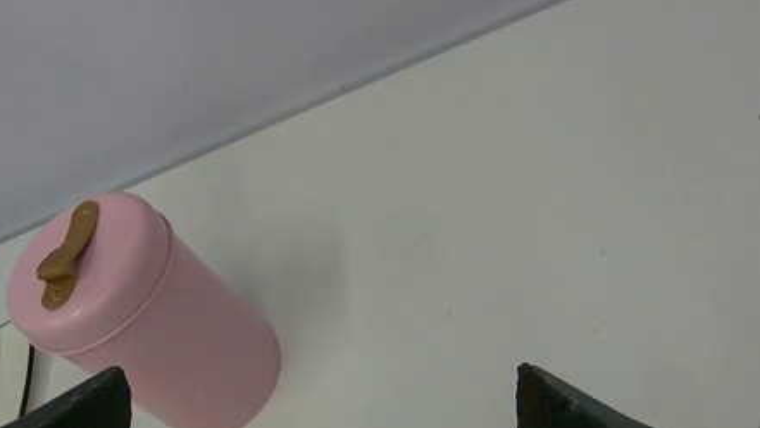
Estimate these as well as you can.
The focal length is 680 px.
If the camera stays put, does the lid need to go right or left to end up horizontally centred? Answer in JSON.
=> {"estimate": "right"}
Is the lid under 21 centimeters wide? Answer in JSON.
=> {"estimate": true}
